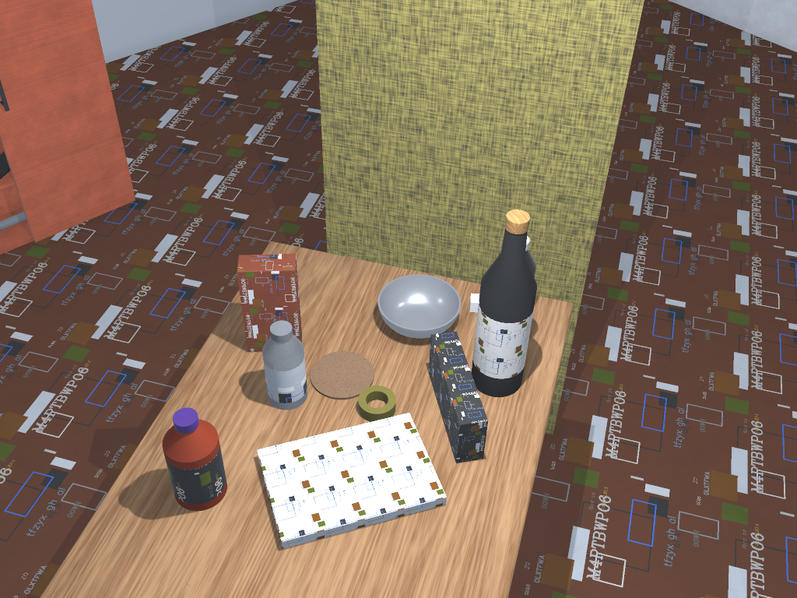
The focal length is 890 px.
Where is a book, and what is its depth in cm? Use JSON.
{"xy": [349, 480], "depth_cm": 117.4}
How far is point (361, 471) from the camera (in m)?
1.184
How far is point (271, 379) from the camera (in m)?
1.247
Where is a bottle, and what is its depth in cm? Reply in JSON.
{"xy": [285, 367], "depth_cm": 122.3}
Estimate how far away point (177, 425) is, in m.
1.071
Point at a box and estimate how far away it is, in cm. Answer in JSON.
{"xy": [268, 295], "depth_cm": 129.0}
